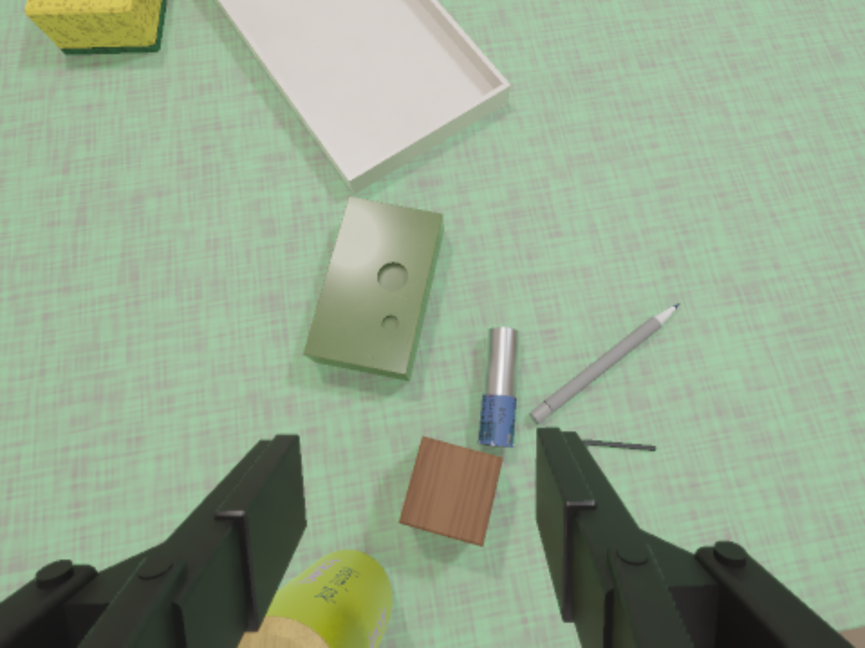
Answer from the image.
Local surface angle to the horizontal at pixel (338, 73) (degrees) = 0
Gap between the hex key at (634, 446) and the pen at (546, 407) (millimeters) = 23
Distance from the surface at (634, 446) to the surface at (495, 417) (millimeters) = 89
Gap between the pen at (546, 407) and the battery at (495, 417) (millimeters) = 10
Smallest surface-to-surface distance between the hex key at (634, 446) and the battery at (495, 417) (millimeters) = 43
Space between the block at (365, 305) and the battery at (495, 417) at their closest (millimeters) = 42
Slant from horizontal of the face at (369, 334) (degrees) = 0
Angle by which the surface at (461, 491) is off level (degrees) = 0
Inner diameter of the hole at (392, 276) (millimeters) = 19
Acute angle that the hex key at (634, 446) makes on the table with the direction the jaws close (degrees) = 6
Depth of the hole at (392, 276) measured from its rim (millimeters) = 5
